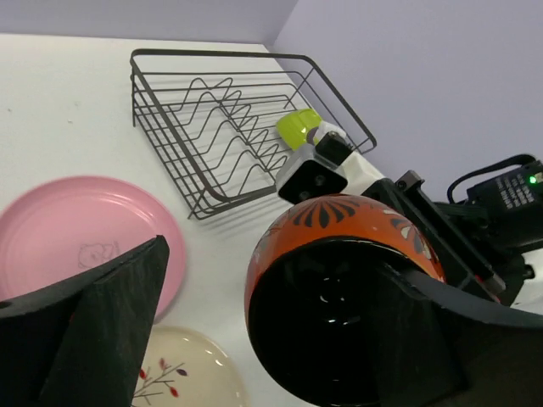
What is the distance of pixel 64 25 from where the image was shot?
20.78 inches

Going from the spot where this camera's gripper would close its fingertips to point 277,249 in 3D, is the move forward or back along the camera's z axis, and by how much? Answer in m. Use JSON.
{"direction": "back", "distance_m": 0.030}

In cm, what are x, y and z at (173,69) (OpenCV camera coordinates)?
(-18.6, -26.3, 63.6)

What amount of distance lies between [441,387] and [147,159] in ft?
1.612

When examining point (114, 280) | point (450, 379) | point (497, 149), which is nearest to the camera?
point (450, 379)

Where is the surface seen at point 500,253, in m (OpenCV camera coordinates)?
(0.182, 0.038, 0.260)

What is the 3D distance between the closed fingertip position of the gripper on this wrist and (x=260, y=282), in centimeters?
3.2

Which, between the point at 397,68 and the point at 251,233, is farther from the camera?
the point at 397,68

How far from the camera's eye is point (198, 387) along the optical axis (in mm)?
366

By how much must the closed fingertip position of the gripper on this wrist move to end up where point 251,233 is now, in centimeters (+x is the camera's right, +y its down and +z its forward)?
(-2.4, 2.6, 37.5)

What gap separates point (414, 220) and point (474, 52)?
0.586 metres

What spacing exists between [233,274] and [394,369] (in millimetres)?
385

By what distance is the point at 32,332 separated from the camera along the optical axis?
0.067 metres

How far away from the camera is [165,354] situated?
14.48 inches

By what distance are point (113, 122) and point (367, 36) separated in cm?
56.8

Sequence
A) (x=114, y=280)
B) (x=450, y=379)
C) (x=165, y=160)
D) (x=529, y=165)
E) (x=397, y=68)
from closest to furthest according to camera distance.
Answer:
(x=450, y=379) < (x=114, y=280) < (x=529, y=165) < (x=165, y=160) < (x=397, y=68)

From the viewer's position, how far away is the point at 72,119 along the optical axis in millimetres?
469

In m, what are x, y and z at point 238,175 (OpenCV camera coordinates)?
(-0.054, -0.051, 0.573)

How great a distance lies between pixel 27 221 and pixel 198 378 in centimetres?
26.2

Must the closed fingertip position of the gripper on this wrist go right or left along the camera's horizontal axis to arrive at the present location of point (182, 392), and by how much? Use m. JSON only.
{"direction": "left", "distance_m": 0.089}

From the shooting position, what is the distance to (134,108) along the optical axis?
508mm

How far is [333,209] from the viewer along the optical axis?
0.127 meters

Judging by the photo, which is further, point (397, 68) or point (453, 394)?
point (397, 68)

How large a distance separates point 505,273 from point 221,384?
0.312m

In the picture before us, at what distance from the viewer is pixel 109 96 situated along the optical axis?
52.4 cm

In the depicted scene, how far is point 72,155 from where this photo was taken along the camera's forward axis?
0.441 m

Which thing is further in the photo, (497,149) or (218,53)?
(497,149)
